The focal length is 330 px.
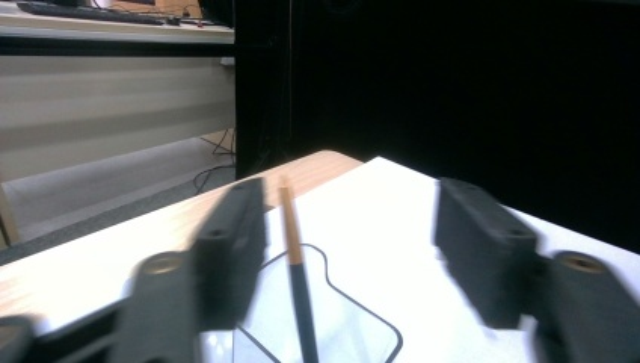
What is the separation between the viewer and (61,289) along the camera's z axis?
0.252 m

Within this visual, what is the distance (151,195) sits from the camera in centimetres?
151.6

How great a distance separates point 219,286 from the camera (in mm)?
73

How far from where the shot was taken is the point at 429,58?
3.630 feet

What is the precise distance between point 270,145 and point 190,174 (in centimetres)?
56.2

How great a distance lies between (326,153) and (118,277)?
38.7 cm

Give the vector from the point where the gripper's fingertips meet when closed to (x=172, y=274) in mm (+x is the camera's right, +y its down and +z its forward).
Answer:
(-39, 11, -48)

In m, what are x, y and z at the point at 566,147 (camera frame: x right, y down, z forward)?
(0.713, -0.099, 0.941)

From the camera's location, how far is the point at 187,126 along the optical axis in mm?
1566

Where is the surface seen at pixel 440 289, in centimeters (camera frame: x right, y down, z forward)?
(10.6, 9.6, 29.0)

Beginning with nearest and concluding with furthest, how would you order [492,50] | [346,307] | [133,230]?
[346,307], [133,230], [492,50]

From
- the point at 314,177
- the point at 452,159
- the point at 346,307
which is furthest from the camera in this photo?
the point at 452,159

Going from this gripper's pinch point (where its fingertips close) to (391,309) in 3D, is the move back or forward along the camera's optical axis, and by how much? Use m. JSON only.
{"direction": "forward", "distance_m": 0.148}

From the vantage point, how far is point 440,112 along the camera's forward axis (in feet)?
3.706

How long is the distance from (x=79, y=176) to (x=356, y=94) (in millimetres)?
1338

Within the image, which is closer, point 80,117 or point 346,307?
point 346,307

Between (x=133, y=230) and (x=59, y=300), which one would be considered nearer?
(x=59, y=300)

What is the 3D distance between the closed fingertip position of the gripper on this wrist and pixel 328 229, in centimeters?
23.7

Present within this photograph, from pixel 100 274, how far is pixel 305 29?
1248 millimetres

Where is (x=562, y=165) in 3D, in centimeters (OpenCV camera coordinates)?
(71.4, -4.8, 96.0)

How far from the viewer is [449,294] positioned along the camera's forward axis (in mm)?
286

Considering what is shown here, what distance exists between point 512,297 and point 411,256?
0.863 ft

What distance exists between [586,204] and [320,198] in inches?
37.71

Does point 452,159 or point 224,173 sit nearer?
point 452,159

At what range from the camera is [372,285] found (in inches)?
11.17

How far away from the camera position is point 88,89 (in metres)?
1.162

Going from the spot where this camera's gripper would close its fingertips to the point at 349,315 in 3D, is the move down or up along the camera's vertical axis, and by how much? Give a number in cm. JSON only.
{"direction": "down", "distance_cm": 9.5}
